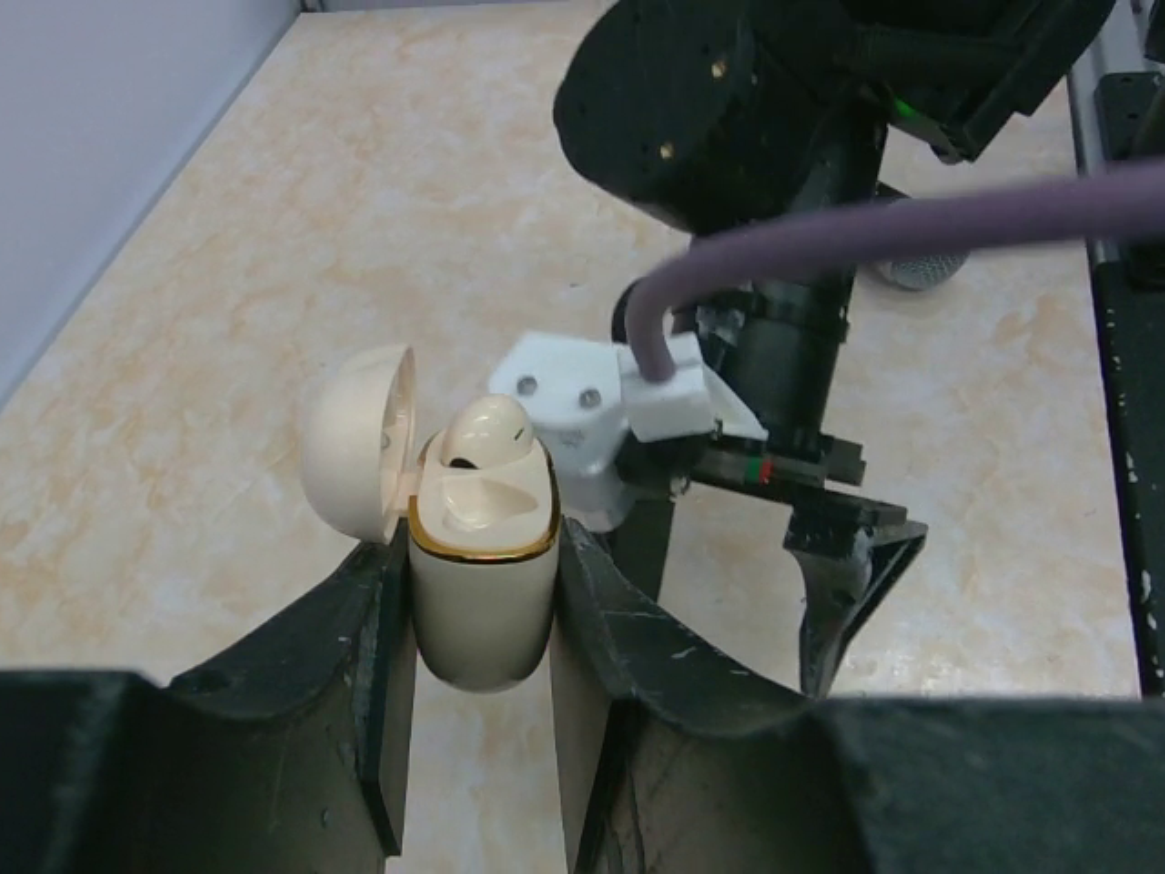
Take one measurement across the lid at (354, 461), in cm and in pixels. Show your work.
Physical span ≈ 2.6 cm
Edges: (349, 534), (363, 354)
Span in pixels = √((363 - 349)² + (534 - 354)²) = 181 px
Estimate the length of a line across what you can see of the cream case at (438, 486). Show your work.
Physical span ≈ 5.0 cm
Edges: (348, 361), (547, 637)
Span in pixels = √((547 - 348)² + (637 - 361)²) = 340 px
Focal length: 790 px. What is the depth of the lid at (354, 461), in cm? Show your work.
Depth = focal length × physical span / span in pixels = 790 × 2.6 / 181 = 11.3 cm
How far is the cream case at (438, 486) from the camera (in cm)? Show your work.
Depth = focal length × physical span / span in pixels = 790 × 5.0 / 340 = 11.6 cm
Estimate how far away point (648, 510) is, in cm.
32.5
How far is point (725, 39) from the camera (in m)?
0.192
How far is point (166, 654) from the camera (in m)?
0.440
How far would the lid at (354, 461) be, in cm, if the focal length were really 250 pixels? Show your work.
Depth = focal length × physical span / span in pixels = 250 × 2.6 / 181 = 3.6 cm
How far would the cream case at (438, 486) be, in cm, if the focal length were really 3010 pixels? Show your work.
Depth = focal length × physical span / span in pixels = 3010 × 5.0 / 340 = 44.3 cm
